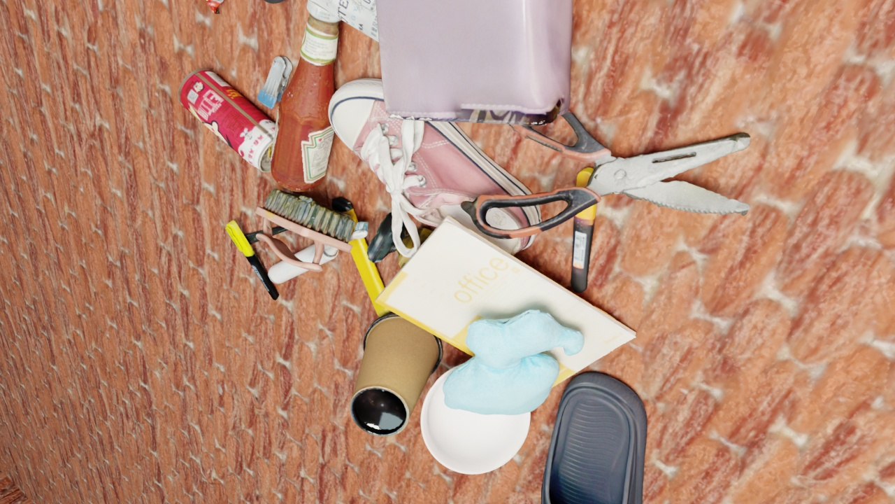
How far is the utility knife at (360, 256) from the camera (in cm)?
74.1
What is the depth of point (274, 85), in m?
0.68
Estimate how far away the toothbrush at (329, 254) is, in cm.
75.5
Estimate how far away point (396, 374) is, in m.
0.65
